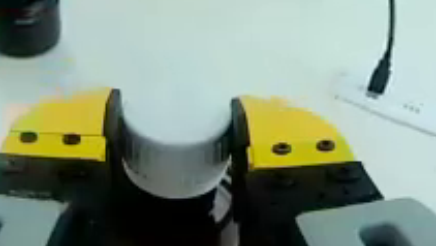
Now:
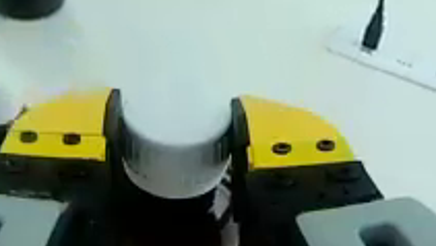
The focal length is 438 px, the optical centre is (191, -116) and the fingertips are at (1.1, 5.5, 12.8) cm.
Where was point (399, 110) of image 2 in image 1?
[408, 157]
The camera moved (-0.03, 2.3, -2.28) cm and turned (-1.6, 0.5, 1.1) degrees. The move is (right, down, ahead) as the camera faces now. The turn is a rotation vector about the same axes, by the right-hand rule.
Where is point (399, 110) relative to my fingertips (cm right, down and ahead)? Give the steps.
Match in image 1: (408, 157)
Lens distortion: too large to triangulate
Depth ≈ 29.6 cm
Right of the camera ≈ 17.1 cm
Down from the camera ≈ 18.6 cm
From the fingertips = (right, down, depth) - fingertips = (17.1, 18.6, 29.6) - (1.1, 5.5, 12.8) = (16.0, 13.1, 16.8) cm
Between the fingers? no
